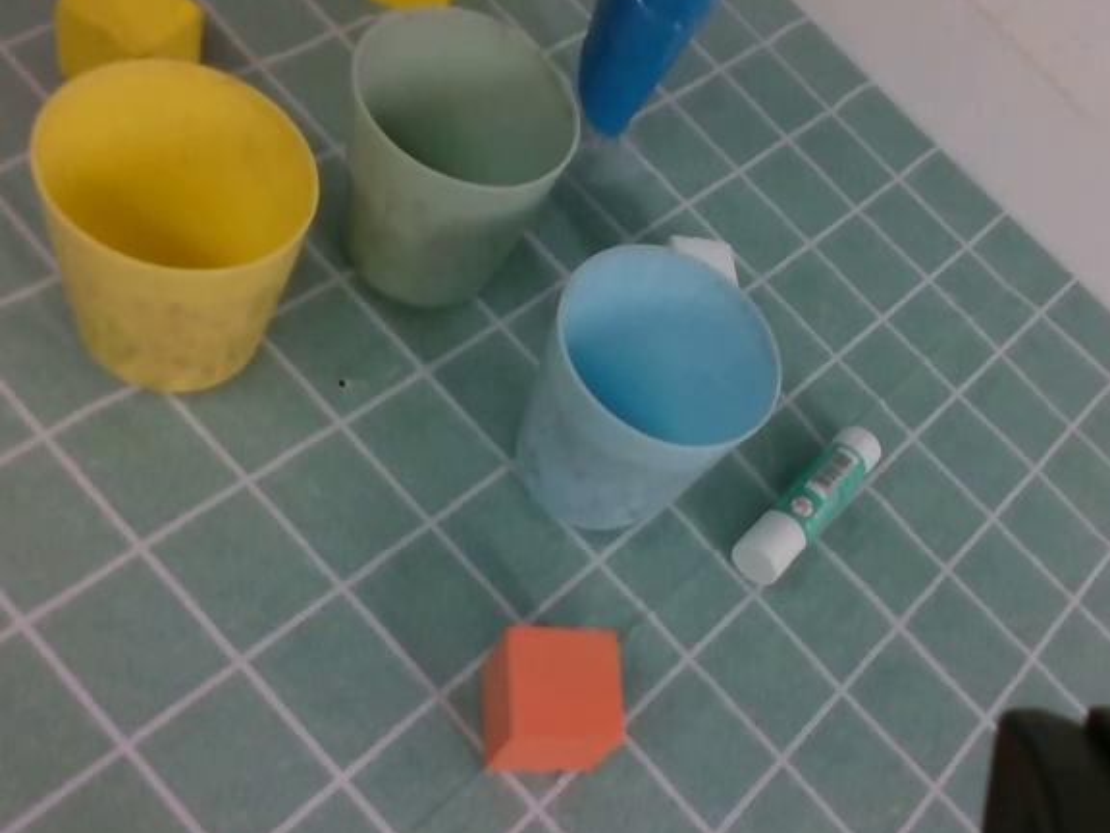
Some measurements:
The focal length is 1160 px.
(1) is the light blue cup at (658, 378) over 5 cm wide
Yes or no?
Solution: Yes
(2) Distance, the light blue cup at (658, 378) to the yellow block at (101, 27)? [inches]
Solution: approx 9.0 in
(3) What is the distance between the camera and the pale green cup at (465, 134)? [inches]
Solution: That's 17.3 in.
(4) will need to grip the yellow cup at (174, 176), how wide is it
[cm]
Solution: Somewhere near 7.7 cm.
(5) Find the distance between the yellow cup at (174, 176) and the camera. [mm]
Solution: About 379 mm from the camera.
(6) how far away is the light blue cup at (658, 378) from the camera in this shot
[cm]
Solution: Estimated at 42.4 cm.
